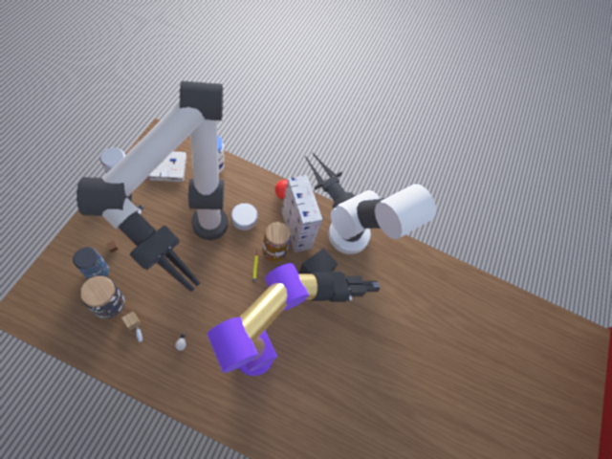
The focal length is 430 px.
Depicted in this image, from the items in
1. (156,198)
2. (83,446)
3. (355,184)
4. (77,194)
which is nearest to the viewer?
(77,194)

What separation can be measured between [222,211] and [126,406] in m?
0.907

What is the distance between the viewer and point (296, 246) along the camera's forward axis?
137.0cm

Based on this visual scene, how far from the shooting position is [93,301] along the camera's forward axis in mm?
1137

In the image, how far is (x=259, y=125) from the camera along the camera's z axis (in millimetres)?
2383

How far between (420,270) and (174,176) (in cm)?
87.5

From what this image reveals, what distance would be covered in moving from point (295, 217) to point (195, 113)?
0.445 meters

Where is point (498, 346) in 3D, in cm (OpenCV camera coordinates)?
(60.8, 37.0, 137.1)

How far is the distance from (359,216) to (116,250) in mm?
744

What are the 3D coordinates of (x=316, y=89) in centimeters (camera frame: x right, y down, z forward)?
(5.9, -82.6, 256.0)

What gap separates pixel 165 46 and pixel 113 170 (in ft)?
6.144

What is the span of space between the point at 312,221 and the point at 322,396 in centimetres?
49.7

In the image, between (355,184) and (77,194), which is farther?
(355,184)

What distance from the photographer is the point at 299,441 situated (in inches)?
46.10

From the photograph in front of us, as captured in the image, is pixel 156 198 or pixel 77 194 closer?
pixel 77 194

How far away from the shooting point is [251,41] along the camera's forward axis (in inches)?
104.64

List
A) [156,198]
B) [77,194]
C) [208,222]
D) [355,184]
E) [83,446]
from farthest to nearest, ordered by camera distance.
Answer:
1. [355,184]
2. [83,446]
3. [156,198]
4. [208,222]
5. [77,194]

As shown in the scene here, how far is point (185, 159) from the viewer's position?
4.856 feet

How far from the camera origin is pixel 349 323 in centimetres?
133.5

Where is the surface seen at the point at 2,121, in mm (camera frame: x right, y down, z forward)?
(-1512, -536, 2164)

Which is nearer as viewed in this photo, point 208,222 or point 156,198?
point 208,222

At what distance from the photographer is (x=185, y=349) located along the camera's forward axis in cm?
123.2

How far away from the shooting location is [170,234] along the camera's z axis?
3.330ft
